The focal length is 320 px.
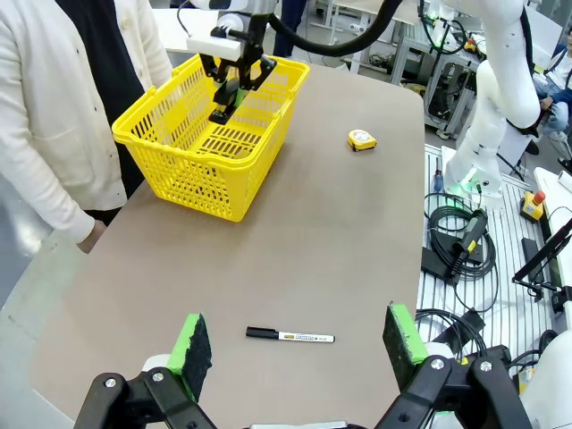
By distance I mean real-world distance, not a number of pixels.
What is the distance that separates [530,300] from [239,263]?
788 millimetres

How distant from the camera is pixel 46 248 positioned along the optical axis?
1495mm

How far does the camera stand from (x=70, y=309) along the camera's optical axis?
1.520 ft

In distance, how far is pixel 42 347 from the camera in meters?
0.412

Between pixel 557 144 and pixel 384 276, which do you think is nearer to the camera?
pixel 384 276

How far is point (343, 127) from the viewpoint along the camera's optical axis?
32.48 inches

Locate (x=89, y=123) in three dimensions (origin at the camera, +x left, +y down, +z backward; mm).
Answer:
(389, -187, -545)

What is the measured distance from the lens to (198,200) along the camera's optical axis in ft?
1.880

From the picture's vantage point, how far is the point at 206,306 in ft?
1.641

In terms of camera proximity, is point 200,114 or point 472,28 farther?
point 472,28

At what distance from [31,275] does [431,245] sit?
74.47 inches

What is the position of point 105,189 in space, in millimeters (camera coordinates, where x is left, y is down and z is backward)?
(416, -66, -668)

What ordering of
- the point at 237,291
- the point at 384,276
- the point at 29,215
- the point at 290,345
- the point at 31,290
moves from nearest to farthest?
the point at 290,345
the point at 237,291
the point at 384,276
the point at 31,290
the point at 29,215

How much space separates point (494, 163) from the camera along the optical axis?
2.762ft

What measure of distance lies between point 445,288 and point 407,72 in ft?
8.079

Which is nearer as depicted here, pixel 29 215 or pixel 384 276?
pixel 384 276

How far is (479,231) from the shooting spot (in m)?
0.768

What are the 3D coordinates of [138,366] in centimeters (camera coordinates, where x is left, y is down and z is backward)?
(22.3, 22.9, -42.5)

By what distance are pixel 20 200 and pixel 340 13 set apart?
386.6 cm

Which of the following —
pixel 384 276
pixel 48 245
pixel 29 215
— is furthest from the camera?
pixel 29 215

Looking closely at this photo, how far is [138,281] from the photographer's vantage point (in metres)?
0.513

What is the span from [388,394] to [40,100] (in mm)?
778

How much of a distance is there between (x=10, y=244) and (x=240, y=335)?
1.943 metres
